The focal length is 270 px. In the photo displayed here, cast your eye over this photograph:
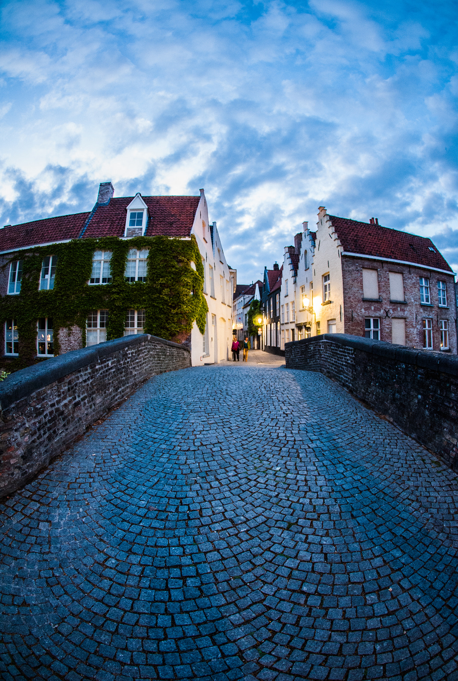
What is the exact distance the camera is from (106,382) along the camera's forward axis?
18.8 feet

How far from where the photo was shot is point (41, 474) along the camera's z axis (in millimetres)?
3557

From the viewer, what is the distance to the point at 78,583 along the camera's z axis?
229cm

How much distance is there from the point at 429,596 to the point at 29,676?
2.93 m

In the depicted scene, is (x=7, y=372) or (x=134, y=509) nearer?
(x=134, y=509)

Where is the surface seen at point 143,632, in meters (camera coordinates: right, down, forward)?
(-0.62, 2.12, 1.98)

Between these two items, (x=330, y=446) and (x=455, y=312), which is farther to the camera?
(x=455, y=312)

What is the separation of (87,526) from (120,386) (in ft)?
12.6

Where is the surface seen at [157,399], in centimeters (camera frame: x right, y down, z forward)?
(-165, 137, 628)

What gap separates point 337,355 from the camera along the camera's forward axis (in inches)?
333

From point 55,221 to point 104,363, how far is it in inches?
718

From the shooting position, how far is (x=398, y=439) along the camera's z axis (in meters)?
4.47

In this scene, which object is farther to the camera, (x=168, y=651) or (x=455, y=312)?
(x=455, y=312)

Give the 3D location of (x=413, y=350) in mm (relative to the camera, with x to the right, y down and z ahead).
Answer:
(3275, 174, 4828)

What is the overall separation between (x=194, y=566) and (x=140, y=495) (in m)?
1.11

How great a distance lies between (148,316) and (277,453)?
1237 cm

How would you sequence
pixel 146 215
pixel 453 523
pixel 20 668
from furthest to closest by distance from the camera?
1. pixel 146 215
2. pixel 453 523
3. pixel 20 668

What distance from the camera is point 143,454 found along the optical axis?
13.3 ft

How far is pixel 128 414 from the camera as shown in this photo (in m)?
5.50

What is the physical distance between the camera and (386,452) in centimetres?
409

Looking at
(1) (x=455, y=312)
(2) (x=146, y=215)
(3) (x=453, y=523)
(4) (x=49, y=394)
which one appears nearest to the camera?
(3) (x=453, y=523)

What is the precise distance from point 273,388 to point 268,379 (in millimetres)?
1058

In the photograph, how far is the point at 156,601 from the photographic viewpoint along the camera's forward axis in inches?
85.3
